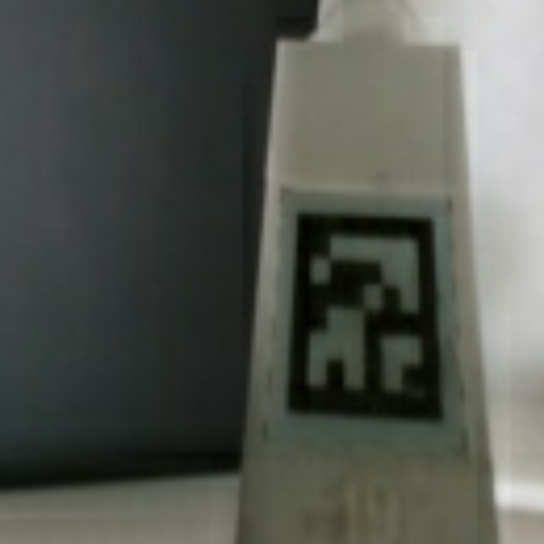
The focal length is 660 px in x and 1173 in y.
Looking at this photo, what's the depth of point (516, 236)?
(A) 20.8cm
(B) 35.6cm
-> A
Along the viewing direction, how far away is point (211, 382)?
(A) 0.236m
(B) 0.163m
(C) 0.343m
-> A
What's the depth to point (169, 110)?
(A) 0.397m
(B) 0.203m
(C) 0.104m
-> B
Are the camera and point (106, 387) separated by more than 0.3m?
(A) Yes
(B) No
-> B
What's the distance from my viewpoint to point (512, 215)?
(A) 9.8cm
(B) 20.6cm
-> B
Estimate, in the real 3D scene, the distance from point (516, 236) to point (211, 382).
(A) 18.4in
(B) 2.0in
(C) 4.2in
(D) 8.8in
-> C
